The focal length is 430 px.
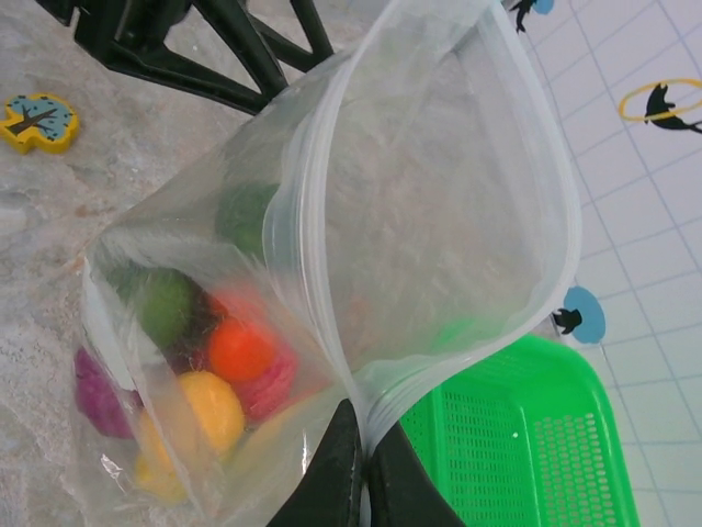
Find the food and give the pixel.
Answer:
[225,368]

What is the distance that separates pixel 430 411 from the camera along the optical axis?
1.137 ft

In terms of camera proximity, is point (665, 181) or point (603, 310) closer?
point (665, 181)

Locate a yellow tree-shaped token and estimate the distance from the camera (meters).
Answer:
(38, 119), 0.339 meters

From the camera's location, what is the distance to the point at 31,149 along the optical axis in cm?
34.1

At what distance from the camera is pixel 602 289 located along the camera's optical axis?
636 millimetres

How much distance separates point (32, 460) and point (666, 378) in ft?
2.264

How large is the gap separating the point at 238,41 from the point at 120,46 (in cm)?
4.9

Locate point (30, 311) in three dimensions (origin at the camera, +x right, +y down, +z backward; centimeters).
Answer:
(-23.1, 3.3, -30.1)

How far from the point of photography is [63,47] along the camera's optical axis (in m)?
0.389

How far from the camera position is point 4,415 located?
0.273 metres

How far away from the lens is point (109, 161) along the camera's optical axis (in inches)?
14.67

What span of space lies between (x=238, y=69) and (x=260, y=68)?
1.209ft

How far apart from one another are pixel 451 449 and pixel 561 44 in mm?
646

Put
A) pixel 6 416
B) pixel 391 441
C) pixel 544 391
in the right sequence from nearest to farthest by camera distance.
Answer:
pixel 391 441 → pixel 6 416 → pixel 544 391

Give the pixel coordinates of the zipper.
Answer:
[310,220]

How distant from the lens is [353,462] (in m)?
0.066

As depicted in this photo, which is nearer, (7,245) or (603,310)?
(7,245)

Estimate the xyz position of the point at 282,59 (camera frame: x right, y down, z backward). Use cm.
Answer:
(-4.0, -11.2, -23.5)

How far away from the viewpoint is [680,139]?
21.92 inches
